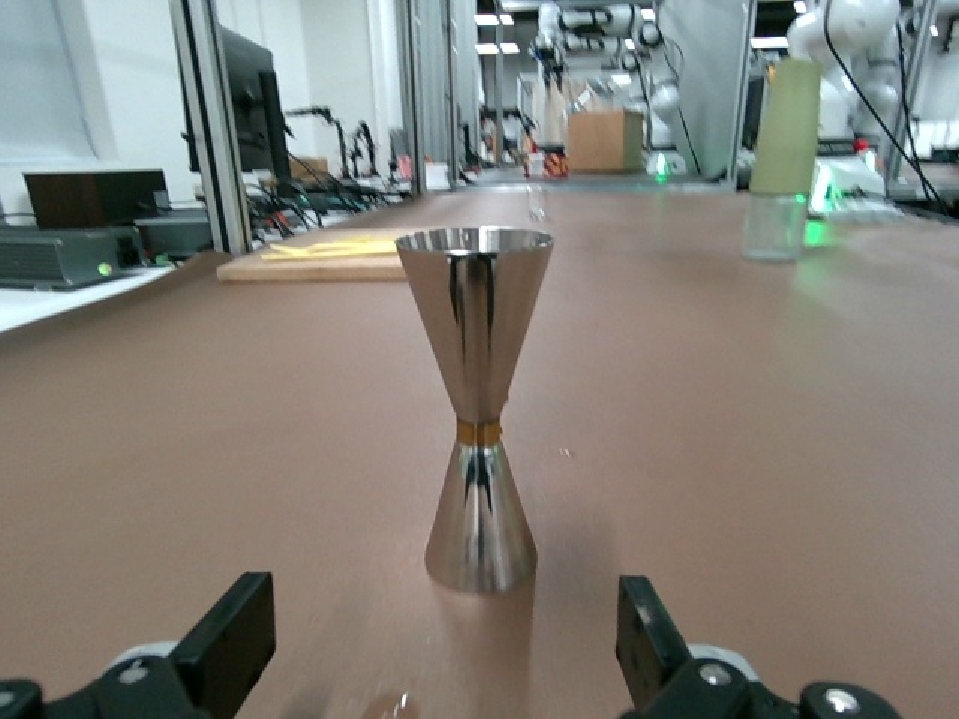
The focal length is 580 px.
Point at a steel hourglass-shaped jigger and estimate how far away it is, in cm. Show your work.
Pixel: (480, 412)
Edges: (456, 590), (475, 228)
Apparent span = √((475 - 456)² + (590 - 228)²) = 362 px
Actual span ≈ 12.1 cm
Depth = focal length · actual span / apparent span = 580 · 12.1 / 362 = 19.4 cm
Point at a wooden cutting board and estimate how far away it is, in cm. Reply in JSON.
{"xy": [315, 267], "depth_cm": 66.7}
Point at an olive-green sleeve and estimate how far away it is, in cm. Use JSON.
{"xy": [782, 156], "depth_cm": 68.7}
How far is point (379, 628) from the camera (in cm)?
18.0
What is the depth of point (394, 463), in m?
0.276
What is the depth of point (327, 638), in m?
0.176
